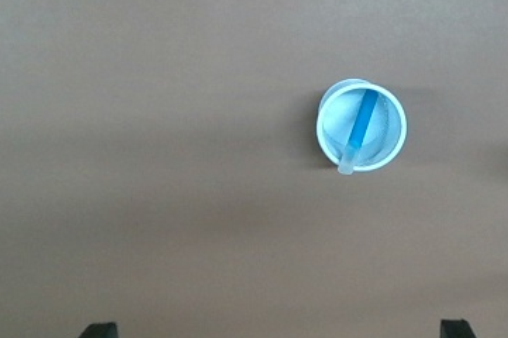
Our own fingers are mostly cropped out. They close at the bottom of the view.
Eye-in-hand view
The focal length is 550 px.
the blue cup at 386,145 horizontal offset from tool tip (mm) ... 89 to the right
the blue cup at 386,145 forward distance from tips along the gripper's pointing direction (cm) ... 41.5
